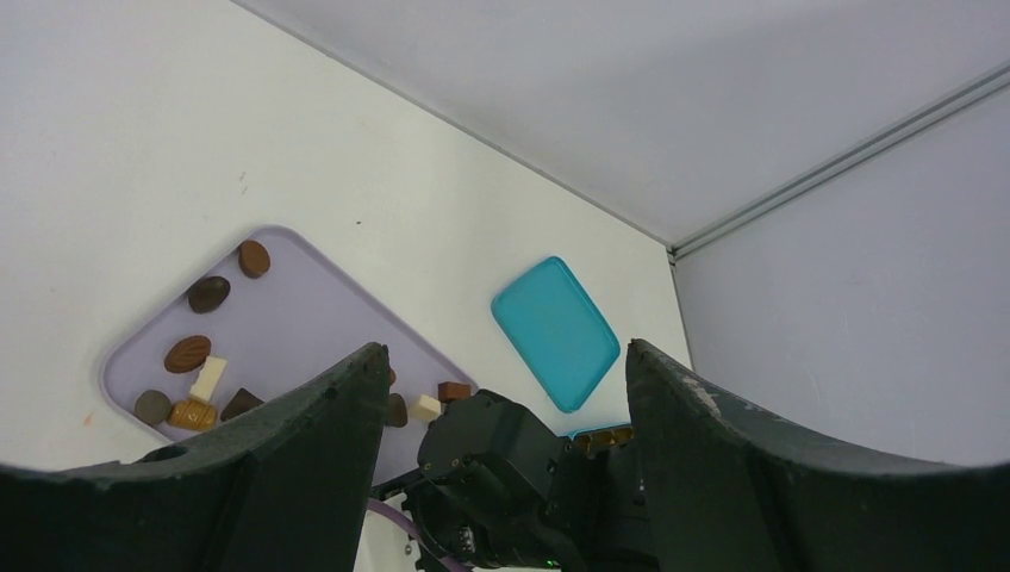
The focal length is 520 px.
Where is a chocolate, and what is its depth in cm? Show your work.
Pixel: (209, 292)
Opposite edges: (192, 309), (223, 278)
Size in the image = sqrt((223 - 192)^2 + (309 - 278)^2) = 44 px
Actual size: about 3.5 cm
Distance from the camera = focal length * actual size / size in the image = 520 * 3.5 / 44 = 41.4 cm
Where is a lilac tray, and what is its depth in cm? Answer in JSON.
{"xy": [299, 316], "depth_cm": 49.2}
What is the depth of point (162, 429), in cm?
38.5
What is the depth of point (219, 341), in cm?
43.5
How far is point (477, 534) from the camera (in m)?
0.321
